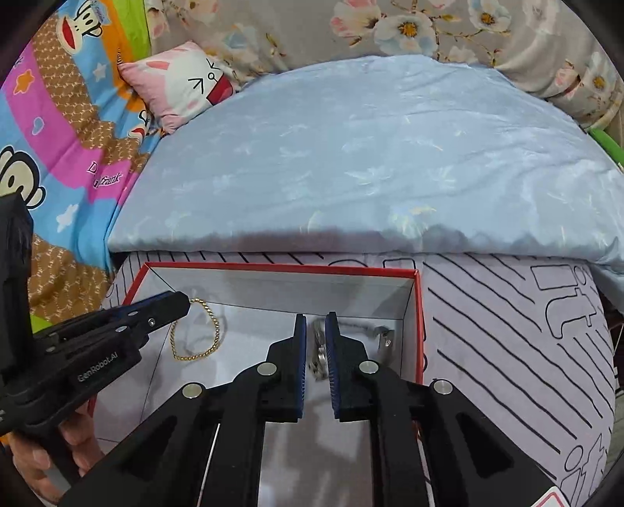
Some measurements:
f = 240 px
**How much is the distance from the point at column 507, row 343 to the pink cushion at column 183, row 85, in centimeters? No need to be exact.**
94

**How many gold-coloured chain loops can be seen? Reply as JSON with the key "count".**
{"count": 1}

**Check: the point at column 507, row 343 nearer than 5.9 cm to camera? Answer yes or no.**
no

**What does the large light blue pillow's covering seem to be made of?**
It seems to be made of soft woven fabric.

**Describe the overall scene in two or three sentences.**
A black gripper reaches over an open, shallow box with a red rim and a pale interior, which holds a gold-coloured loop and a silvery item. Around the box are soft furnishings, including a light blue pillow, a small cushion with a cartoon face, and colourful printed fabric. Part of a person's hand shows at the lower left.

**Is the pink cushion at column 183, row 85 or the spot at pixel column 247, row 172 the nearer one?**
spot at pixel column 247, row 172

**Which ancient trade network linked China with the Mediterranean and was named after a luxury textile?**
The Silk Road

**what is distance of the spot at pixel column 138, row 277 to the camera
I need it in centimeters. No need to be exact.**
18

